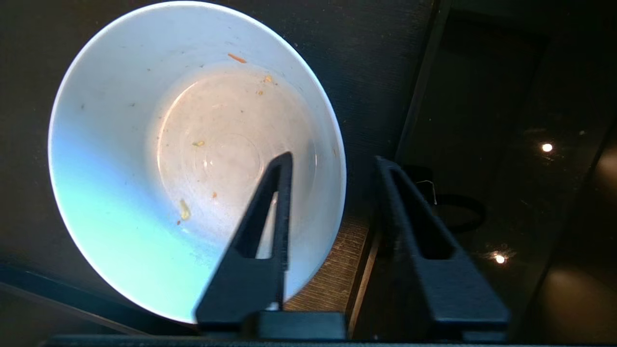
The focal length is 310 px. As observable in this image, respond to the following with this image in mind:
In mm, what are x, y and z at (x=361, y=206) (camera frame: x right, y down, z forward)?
(27, 16, 163)

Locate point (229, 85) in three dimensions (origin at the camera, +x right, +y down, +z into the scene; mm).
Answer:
(-41, -46, 156)

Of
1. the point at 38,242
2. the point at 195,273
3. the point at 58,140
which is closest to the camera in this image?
the point at 58,140

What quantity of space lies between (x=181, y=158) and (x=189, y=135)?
14 mm

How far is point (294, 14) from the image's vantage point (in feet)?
0.486

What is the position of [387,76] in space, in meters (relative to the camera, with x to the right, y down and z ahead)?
(0.037, -0.047, 0.146)

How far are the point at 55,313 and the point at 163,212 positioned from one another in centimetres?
12.3

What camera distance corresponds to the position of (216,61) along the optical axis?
144 millimetres

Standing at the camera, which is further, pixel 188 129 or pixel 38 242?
pixel 38 242

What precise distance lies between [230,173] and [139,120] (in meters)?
0.053

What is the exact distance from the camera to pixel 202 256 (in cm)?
16.6

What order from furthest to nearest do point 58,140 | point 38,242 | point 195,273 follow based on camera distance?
point 38,242 > point 195,273 > point 58,140

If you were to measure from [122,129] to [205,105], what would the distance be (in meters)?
0.041

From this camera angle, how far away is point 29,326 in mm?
212

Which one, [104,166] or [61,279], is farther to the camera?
[61,279]

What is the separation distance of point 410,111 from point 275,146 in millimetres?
69

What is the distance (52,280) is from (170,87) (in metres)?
0.165

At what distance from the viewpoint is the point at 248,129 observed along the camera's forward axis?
0.534 feet

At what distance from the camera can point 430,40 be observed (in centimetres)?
13.7

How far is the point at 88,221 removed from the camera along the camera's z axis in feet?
0.446

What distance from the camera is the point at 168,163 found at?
0.558 feet

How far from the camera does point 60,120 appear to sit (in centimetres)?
12.8
